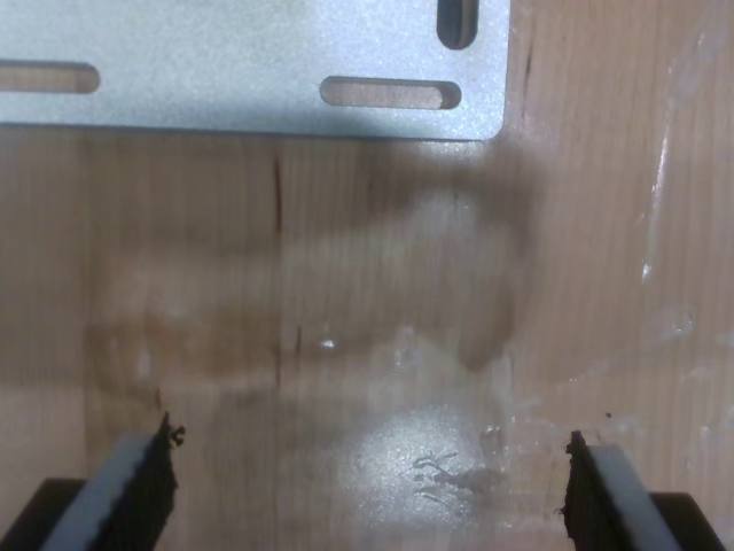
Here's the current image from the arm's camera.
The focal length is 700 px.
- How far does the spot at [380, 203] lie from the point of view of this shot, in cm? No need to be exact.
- Depth: 16 cm.
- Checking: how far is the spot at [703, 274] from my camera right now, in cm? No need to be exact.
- Roughly 18 cm.
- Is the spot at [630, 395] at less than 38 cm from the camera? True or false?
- True
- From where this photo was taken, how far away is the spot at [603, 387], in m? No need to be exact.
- The camera is 0.18 m from the spot at [603, 387].
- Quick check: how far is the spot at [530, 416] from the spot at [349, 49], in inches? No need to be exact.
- Around 4 in.
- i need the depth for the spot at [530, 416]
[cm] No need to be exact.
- Maybe 17 cm.
